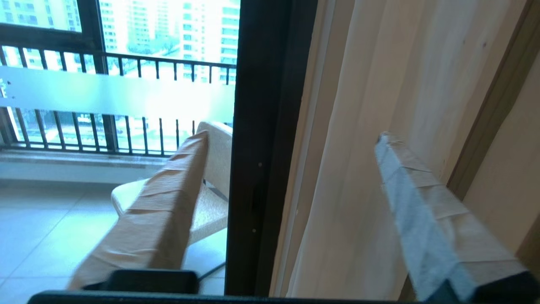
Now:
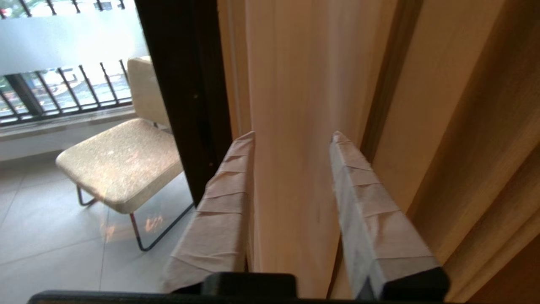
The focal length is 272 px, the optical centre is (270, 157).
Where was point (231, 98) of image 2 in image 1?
[291, 172]
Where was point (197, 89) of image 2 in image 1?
[262, 158]
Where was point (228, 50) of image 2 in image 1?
[298, 131]
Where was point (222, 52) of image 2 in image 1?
[294, 132]
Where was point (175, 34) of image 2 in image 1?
[258, 110]
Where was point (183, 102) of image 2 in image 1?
[247, 166]
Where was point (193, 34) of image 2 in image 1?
[272, 113]
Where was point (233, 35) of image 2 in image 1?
[306, 120]
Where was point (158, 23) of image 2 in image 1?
[247, 100]
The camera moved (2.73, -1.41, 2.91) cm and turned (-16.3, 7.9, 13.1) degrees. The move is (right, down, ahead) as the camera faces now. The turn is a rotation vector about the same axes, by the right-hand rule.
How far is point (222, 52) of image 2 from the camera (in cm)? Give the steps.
Match in image 1: (294, 132)
Lens distortion: small
With the camera's turn undone = (294, 132) rotated by (16.3, -7.9, -13.1) degrees = (241, 49)
Disparity in x = 241 - 222 = 19 px
Pixels from centre = 241 - 270 = -29 px
Depth = (focal length · move right - pixels from centre · move ahead) / disparity = (272 · 2.73 - (-29) · 2.91) / 19 = (742.56 - (-84.39)) / 19 = 826.95 / 19 = 43.5 cm
